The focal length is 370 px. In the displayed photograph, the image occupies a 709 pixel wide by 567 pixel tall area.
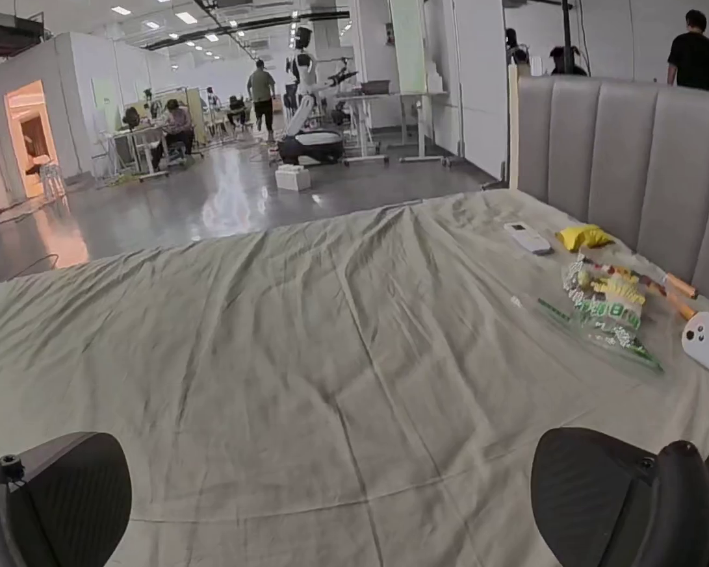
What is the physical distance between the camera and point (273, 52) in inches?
221.47

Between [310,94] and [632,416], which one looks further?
[310,94]

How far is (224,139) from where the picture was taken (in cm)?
585.2

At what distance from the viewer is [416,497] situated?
313mm

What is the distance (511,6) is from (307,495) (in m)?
8.75

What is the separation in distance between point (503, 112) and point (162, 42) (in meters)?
6.26

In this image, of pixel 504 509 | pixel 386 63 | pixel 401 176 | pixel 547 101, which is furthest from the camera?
pixel 386 63

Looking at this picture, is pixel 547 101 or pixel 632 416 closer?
pixel 632 416

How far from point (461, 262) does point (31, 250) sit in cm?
394.9

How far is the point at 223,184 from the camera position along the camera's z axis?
361.8 cm

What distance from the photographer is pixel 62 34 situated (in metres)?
3.98

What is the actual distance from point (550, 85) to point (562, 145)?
15.9 cm

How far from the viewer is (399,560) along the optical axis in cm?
25.9

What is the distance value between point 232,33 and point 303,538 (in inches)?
284.92

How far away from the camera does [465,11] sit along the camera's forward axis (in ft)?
7.92

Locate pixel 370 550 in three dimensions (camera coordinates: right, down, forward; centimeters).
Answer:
(1.8, 23.4, 27.0)

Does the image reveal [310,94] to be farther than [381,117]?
No

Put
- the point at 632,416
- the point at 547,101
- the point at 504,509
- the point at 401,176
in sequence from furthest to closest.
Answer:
the point at 401,176 → the point at 547,101 → the point at 632,416 → the point at 504,509

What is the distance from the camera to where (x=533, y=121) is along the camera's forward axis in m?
0.87

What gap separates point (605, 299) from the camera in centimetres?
46.8

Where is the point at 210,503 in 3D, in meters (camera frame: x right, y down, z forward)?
(-0.139, 0.223, 0.309)

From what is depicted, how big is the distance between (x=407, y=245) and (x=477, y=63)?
256.2cm

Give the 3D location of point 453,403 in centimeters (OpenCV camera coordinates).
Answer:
(11.7, 14.0, 41.0)
